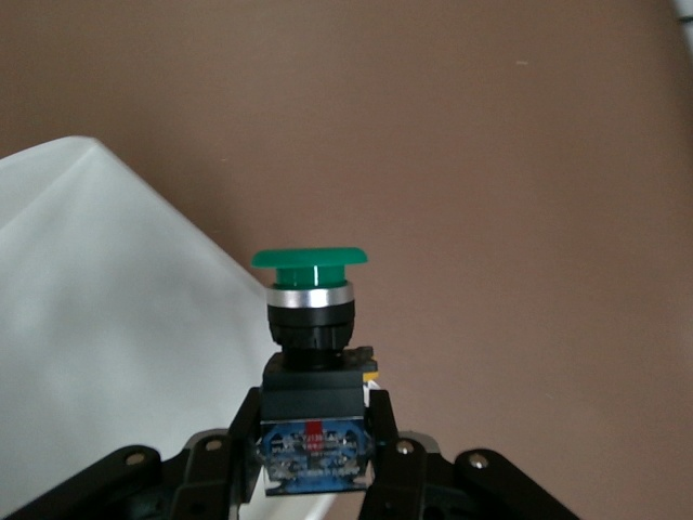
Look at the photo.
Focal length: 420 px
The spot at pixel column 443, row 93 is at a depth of 39.0 cm.
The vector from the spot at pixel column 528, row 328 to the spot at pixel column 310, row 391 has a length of 30.7 cm.
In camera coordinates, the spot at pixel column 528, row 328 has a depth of 38.0 cm.
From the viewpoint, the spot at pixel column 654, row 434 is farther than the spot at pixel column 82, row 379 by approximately 13.2 cm.
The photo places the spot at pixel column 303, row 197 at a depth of 36.1 cm.
